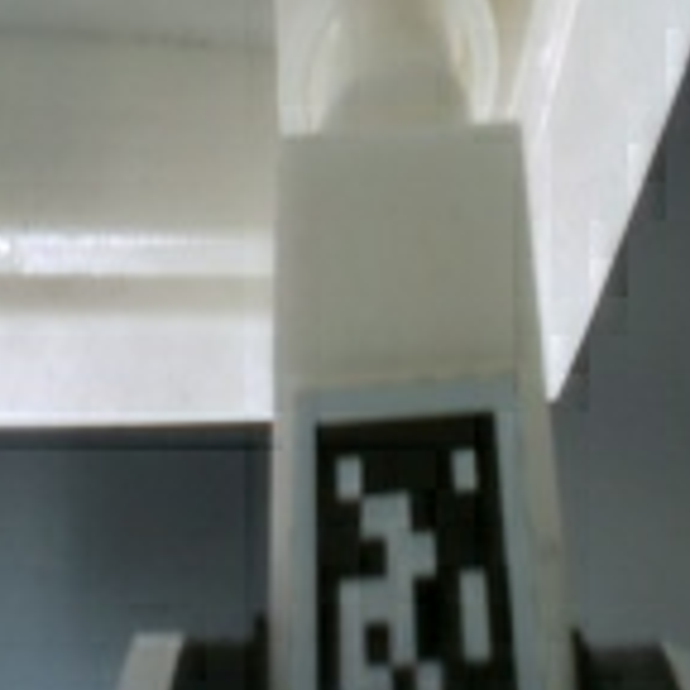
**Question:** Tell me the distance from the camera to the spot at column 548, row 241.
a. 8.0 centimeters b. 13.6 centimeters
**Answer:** b

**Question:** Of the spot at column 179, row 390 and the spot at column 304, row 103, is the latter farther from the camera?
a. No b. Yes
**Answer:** a

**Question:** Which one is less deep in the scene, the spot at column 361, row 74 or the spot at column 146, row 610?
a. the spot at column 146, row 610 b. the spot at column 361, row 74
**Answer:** b

